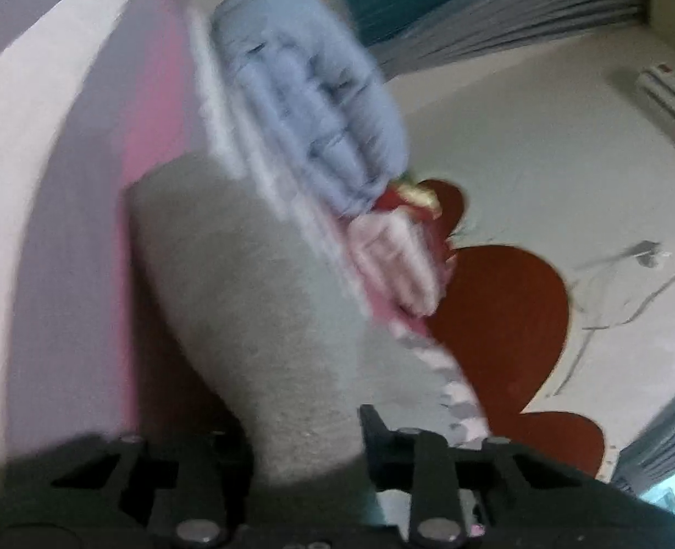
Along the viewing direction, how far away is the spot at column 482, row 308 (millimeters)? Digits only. 1346
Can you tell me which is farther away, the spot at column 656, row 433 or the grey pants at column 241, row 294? spot at column 656, row 433
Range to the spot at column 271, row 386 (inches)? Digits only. 4.2
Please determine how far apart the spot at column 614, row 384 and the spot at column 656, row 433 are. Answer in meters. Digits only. 0.240
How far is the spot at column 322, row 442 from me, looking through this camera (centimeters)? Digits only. 9.9
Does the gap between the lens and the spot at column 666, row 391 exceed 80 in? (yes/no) No.
